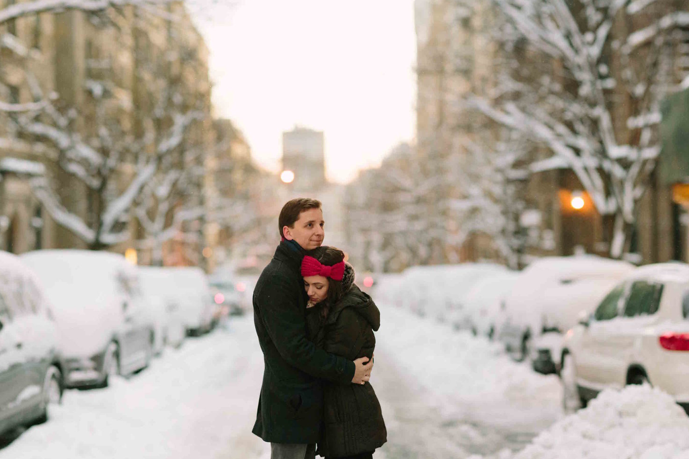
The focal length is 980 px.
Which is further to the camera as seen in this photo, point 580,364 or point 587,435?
point 580,364

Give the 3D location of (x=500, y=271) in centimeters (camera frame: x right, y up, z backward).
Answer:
(449, -121, -2831)

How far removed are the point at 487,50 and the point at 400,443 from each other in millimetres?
36857

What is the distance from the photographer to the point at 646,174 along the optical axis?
22.4 meters

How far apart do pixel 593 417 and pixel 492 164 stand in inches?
1158

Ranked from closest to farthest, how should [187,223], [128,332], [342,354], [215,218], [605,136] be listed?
[342,354] → [128,332] → [605,136] → [215,218] → [187,223]

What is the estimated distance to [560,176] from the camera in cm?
3659

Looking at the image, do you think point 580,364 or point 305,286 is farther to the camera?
point 580,364

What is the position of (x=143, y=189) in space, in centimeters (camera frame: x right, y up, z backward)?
(-683, 134, -3330)

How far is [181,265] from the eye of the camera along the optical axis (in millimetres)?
65737

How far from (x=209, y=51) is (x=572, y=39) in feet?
55.9

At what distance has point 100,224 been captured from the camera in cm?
2942

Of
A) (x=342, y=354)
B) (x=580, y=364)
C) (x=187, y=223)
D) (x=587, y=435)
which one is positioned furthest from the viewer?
(x=187, y=223)

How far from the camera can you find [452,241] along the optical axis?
56500mm

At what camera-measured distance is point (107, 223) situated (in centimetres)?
2956

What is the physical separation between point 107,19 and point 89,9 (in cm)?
69

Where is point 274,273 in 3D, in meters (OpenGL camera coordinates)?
(-0.33, -0.21, -4.71)

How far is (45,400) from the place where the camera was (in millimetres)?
10075

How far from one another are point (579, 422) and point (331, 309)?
4.18 m

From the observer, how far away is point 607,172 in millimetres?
21912

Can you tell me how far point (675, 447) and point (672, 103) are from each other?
38.4ft

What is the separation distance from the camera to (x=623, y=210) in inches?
852

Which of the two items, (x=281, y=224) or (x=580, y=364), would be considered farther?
(x=580, y=364)
